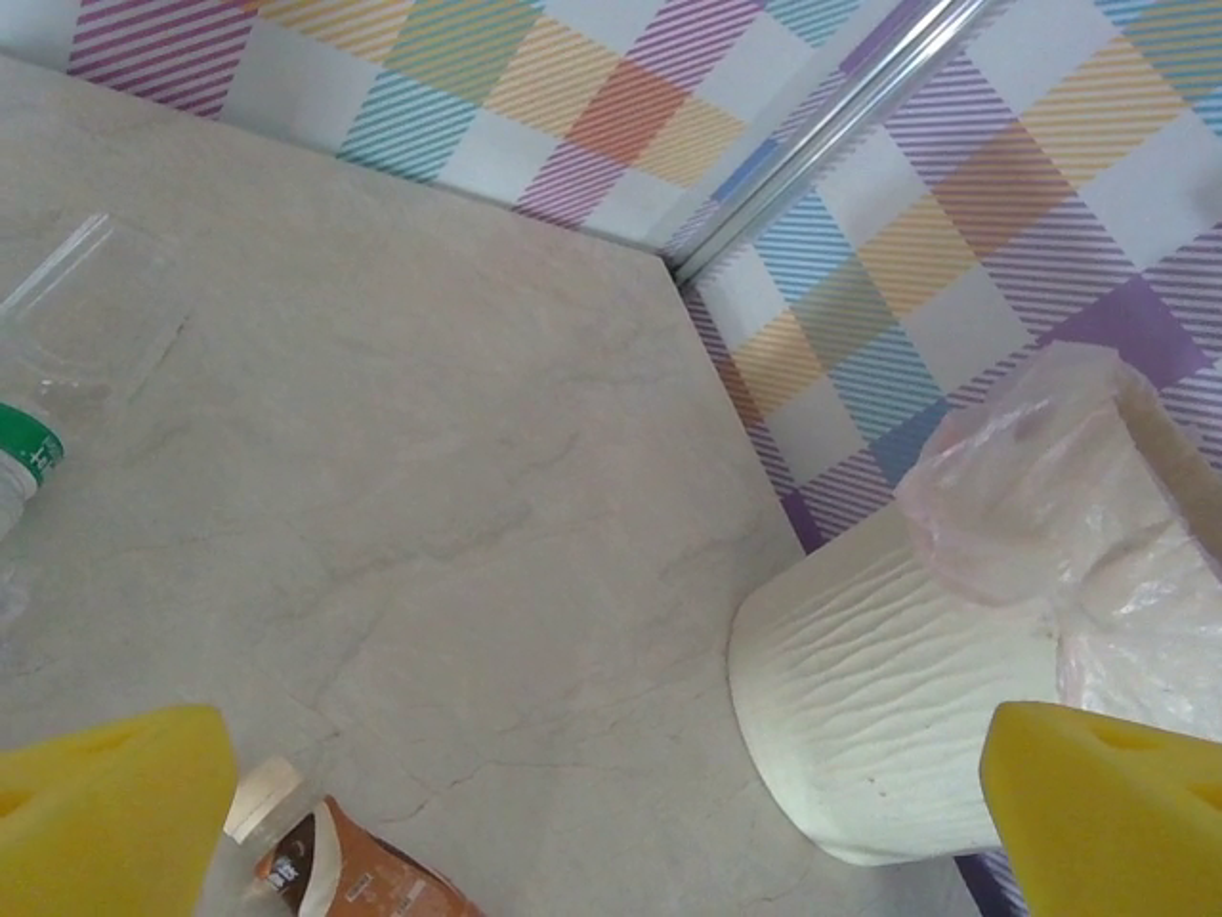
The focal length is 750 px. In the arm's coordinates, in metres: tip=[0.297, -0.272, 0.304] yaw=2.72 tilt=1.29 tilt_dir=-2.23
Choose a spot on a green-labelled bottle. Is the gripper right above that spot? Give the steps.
Green-labelled bottle: at (58, 365)
Where the gripper would land: below the picture
Gap right in the picture ≈ -0.109 m
Gap up in the picture ≈ 0.203 m
Picture right, in the arm's axes = (cos(yaw), sin(yaw)) = (cos(2.72), sin(2.72)) = (-0.912, 0.409)
Picture up, in the arm's axes = (-sin(yaw), cos(yaw)) = (-0.409, -0.912)
Move = gap right × picture right + gap up × picture up = -0.109 × (-0.912, 0.409) + 0.203 × (-0.409, -0.912) = (0.016, -0.230) m
Goal = tip + move = (0.297, -0.272) + (0.016, -0.230) = (0.313, -0.502) m
Length of the move = √(0.016² + (-0.230)²) = 0.231 m
Lined up (within 0.02 m)? 0.231 ≥ 0.02, so no
